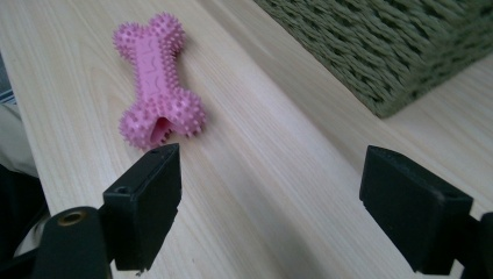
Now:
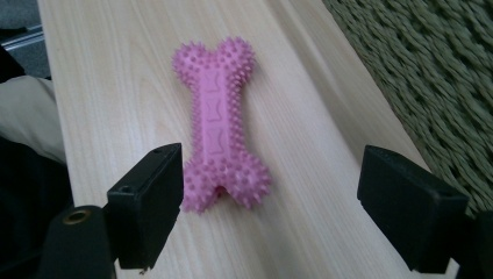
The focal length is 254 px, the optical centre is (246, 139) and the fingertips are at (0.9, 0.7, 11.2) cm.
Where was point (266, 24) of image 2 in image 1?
[193, 9]
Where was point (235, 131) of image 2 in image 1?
[169, 76]
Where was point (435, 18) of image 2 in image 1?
out of view
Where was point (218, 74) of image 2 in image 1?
[150, 40]
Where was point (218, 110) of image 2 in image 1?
[153, 63]
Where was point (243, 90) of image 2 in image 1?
[179, 56]
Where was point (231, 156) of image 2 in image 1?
[167, 92]
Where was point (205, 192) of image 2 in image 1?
[147, 122]
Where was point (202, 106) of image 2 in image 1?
[140, 64]
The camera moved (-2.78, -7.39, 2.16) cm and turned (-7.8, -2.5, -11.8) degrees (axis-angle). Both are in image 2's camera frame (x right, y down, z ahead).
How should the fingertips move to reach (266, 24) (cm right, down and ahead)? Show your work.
Match in image 1: (193, 9)
Lens distortion: small
Corrected for the turn = (193, 9) rotated by (7.8, 2.5, 11.8) degrees = (234, -45)
Shift in y = -45 - 24 = -69 px
Pixels from centre = -45 - 139 = -184 px
Depth = (focal length * move down - pixels from centre * move ahead) / shift = (254 * (-7.39) - (-184) * 2.16) / (-69) = (-1877.06 - (-397.44)) / (-69) = -1479.62 / (-69) = 21.4 cm
Right of the camera = (x - centre x) * depth / focal length = (266 - 246) * 21.4 / 254 = 1.7 cm
Down from the camera = (y - centre y) * depth / focal length = (24 - 139) * 21.4 / 254 = -9.7 cm
From the fingertips = (right, down, depth) - fingertips = (1.7, -9.7, 21.4) - (0.9, 0.7, 11.2) = (0.8, -10.4, 10.2) cm
Would closing now pinch that exact spot? no
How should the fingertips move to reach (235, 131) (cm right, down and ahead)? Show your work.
Match in image 1: (169, 76)
Lens distortion: small
Corrected for the turn = (169, 76) rotated by (7.8, 2.5, 11.8) degrees = (196, 25)
Shift in y = 25 - 131 = -106 px
Pixels from centre = 25 - 139 = -114 px
Depth = (focal length * move down - pixels from centre * move ahead) / shift = (254 * (-7.39) - (-114) * 2.16) / (-106) = (-1877.06 - (-246.24)) / (-106) = -1630.82 / (-106) = 15.4 cm
Right of the camera = (x - centre x) * depth / focal length = (235 - 246) * 15.4 / 254 = -0.7 cm
Down from the camera = (y - centre y) * depth / focal length = (131 - 139) * 15.4 / 254 = -0.5 cm
From the fingertips = (right, down, depth) - fingertips = (-0.7, -0.5, 15.4) - (0.9, 0.7, 11.2) = (-1.6, -1.2, 4.2) cm
Would closing now pinch that exact spot? no
